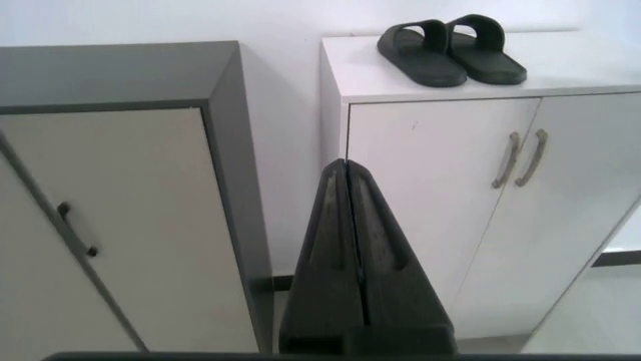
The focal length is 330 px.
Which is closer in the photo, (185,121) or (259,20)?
(185,121)

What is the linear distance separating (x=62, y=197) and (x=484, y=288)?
71.0cm

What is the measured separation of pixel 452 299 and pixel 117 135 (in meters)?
0.64

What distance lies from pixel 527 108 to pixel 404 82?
0.14 meters

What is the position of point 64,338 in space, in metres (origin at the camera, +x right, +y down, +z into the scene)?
(-0.500, 0.298, 0.637)

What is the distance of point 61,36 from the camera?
0.54 metres

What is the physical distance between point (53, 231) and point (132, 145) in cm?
20.7

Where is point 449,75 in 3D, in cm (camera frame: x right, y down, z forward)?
(14.9, -12.7, 37.5)

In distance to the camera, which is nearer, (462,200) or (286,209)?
(462,200)

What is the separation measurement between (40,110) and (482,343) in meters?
0.98

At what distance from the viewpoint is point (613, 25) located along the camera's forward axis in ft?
1.95

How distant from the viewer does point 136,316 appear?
0.60 m

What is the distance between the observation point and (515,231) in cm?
52.7

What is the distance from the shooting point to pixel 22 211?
42.0cm

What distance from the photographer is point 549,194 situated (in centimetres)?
47.4

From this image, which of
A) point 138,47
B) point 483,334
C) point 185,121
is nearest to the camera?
point 185,121

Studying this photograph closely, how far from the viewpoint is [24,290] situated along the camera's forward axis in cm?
52.9

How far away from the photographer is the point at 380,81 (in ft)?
1.30

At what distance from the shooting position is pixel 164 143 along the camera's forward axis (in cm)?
36.6

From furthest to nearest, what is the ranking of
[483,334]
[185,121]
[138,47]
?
[483,334] → [138,47] → [185,121]

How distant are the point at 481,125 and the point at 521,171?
107 millimetres

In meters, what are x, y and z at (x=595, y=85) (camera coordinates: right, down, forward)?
(0.317, -0.115, 0.372)
